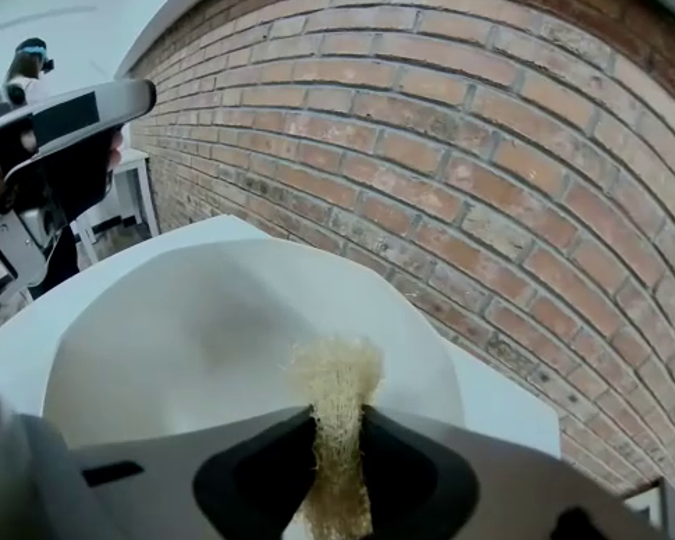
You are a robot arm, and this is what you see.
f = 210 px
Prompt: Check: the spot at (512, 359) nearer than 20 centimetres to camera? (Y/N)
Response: N

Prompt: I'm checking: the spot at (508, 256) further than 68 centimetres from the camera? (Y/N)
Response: N

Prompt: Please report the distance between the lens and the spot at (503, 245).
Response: roughly 30.1 centimetres

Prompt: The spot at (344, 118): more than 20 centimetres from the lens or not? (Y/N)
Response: Y

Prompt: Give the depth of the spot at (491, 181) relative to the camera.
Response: roughly 28.2 centimetres

